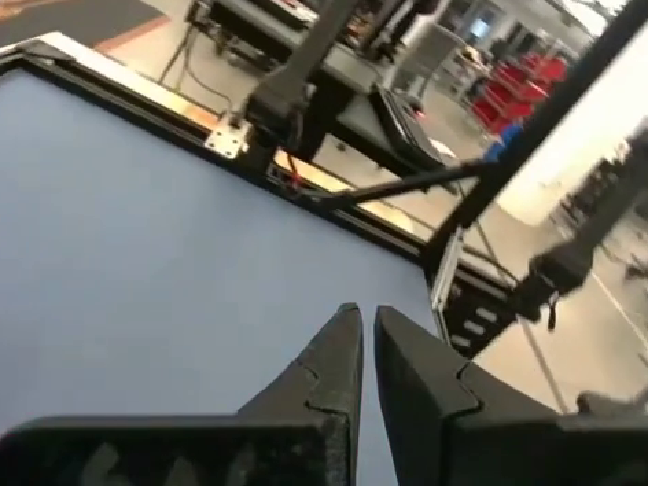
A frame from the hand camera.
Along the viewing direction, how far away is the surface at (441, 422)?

60 mm

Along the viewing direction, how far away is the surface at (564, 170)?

3897 mm

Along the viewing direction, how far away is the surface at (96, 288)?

443 mm

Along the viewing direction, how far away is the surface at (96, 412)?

353 mm

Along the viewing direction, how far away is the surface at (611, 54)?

586 mm

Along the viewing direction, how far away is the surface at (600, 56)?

591 mm

